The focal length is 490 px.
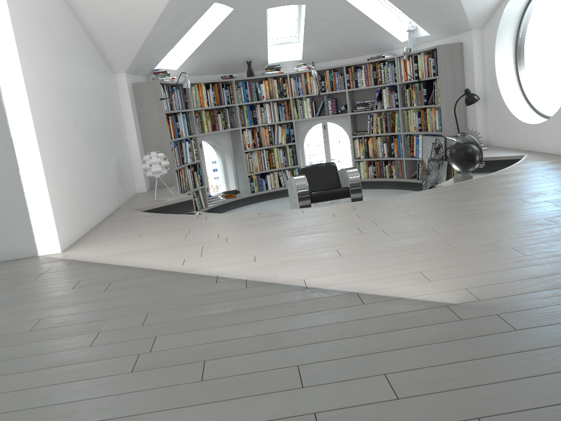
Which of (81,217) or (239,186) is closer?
(81,217)

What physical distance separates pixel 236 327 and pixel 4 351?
0.98 meters

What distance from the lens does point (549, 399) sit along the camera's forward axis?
1282 millimetres

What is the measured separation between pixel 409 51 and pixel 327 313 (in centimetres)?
560

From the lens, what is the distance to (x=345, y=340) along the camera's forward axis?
174 cm

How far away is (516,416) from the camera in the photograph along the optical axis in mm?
1235

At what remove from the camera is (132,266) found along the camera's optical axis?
2988mm

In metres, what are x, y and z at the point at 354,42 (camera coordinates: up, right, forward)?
(2.43, 1.18, 7.70)

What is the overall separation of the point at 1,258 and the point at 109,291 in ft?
4.84

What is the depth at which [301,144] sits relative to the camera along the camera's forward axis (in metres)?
8.71

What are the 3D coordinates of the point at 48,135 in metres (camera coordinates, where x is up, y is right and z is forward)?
(0.45, -1.73, 3.62)

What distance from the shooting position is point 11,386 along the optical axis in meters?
1.71

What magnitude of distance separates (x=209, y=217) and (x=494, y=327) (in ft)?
9.11

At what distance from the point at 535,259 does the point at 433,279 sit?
20.1 inches

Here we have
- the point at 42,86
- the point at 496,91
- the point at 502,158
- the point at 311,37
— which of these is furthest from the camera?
the point at 311,37

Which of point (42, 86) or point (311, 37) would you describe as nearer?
point (42, 86)

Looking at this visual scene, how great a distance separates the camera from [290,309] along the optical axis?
206 centimetres

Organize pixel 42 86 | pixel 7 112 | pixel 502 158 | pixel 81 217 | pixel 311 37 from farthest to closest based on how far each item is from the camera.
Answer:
pixel 311 37 > pixel 502 158 > pixel 81 217 > pixel 42 86 > pixel 7 112

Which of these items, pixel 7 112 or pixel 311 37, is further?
pixel 311 37

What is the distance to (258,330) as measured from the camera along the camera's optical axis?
1903 mm

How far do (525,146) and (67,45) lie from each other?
4903 millimetres

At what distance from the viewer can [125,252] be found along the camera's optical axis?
3.33 meters

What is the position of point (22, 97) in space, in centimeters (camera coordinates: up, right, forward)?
(68, -178, 335)
